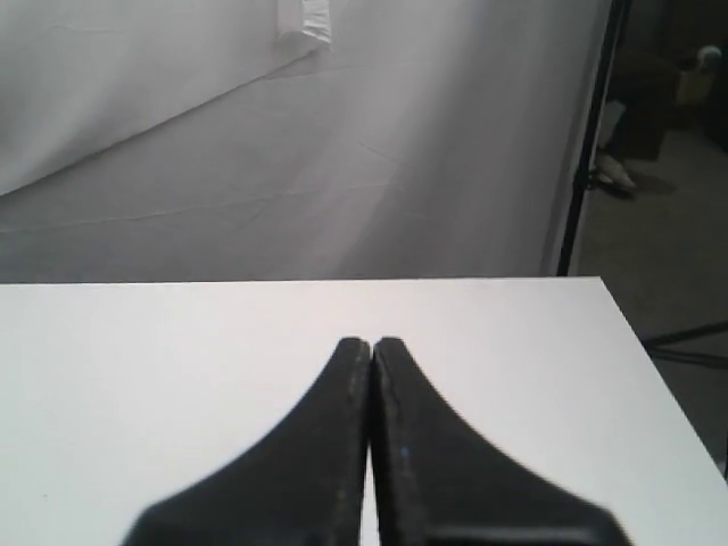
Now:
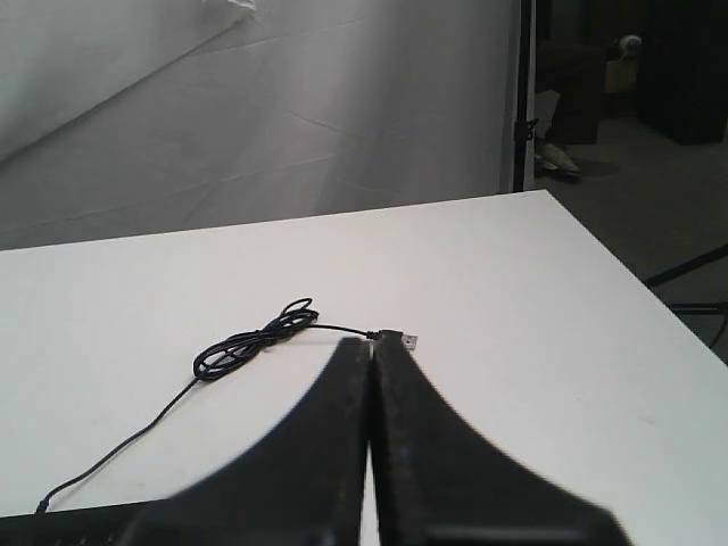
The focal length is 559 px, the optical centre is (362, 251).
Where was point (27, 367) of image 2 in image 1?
[107, 435]
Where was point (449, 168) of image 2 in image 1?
[503, 204]
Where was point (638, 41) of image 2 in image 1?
[718, 54]
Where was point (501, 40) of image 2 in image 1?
[573, 85]
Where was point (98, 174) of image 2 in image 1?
[164, 180]
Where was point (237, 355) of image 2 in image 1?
hidden
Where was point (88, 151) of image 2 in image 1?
[156, 159]
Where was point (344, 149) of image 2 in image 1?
[400, 177]
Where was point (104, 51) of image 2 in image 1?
[180, 70]
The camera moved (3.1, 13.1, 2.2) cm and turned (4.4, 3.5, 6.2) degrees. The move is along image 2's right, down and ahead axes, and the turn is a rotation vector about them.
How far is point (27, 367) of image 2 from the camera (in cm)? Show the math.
In image 1: (107, 435)
Lens distortion: small
Corrected for the turn = (107, 435) rotated by (-4.4, -3.5, -6.2) degrees = (81, 521)
Shift in y = 521 - 367 = 154 px
Pixels from centre = 521 - 251 = 270 px
Depth = (focal length * move down - pixels from centre * move ahead) / shift = (559 * 13.1 - 270 * 2.2) / 154 = (7322.9 - 594) / 154 = 6728.9 / 154 = 43.7 cm
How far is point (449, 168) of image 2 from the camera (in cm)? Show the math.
In image 1: (503, 204)
Lens distortion: small
Corrected for the turn = (503, 204) rotated by (-4.4, -3.5, -6.2) degrees = (463, 234)
Shift in y = 234 - 168 = 66 px
Pixels from centre = 234 - 251 = -17 px
Depth = (focal length * move down - pixels from centre * move ahead) / shift = (559 * 13.1 - (-17) * 2.2) / 66 = (7322.9 - (-37.4)) / 66 = 7360.3 / 66 = 111.5 cm
